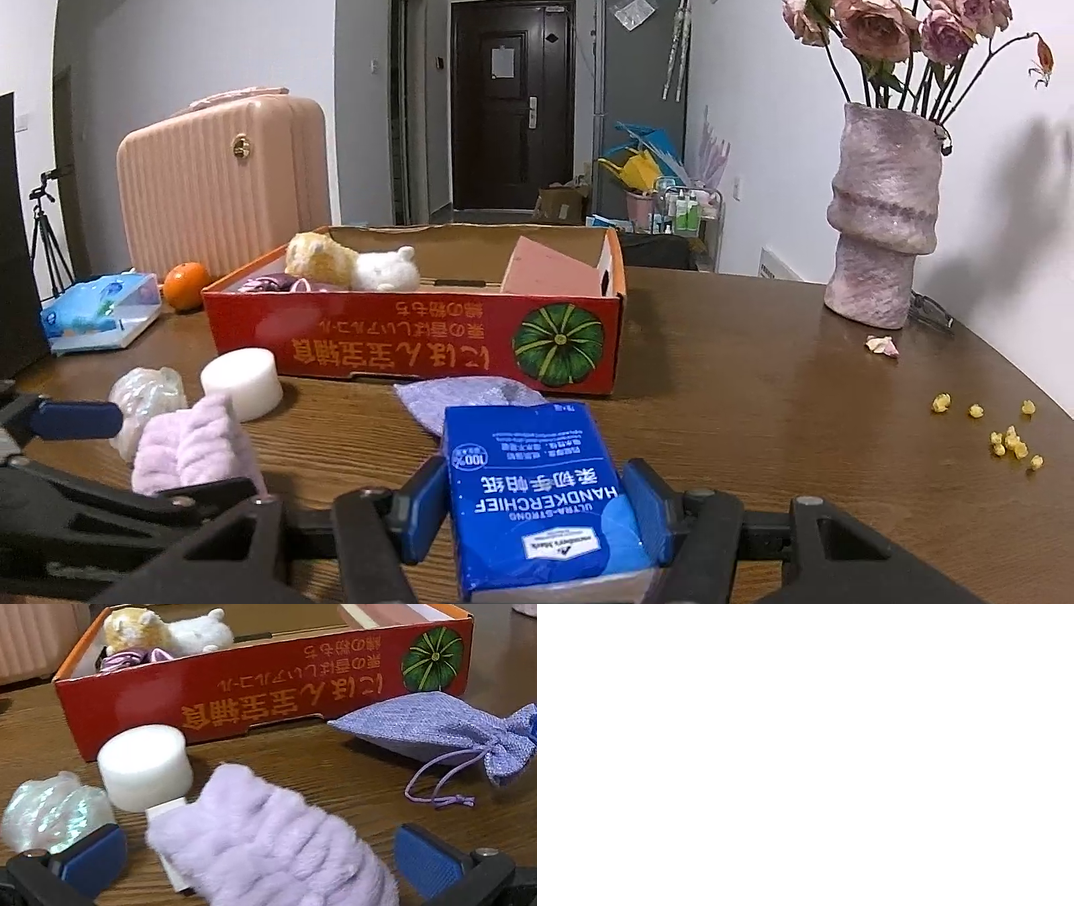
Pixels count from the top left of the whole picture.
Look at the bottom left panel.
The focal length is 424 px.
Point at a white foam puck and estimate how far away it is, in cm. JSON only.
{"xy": [143, 758], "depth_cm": 24.9}
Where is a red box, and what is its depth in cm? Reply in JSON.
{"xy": [265, 696], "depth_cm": 30.2}
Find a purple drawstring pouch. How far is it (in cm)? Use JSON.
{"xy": [434, 730], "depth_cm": 22.9}
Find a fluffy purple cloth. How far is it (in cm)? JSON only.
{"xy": [273, 869], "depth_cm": 14.1}
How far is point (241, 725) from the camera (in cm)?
31.1
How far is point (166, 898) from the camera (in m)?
0.194
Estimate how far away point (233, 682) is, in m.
0.291
